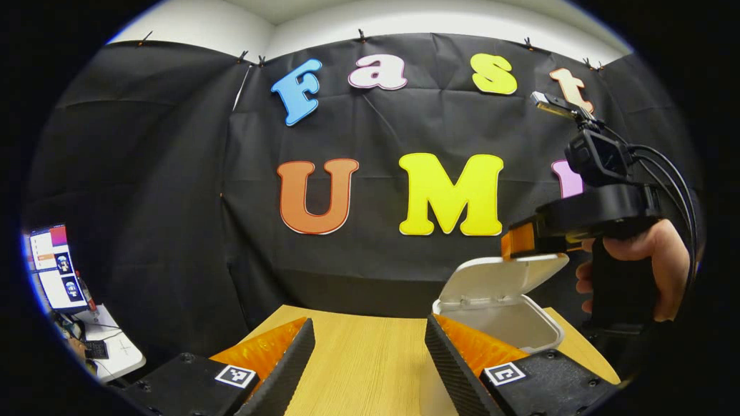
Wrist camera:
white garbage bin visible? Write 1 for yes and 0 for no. 1
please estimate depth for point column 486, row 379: ~5 cm.
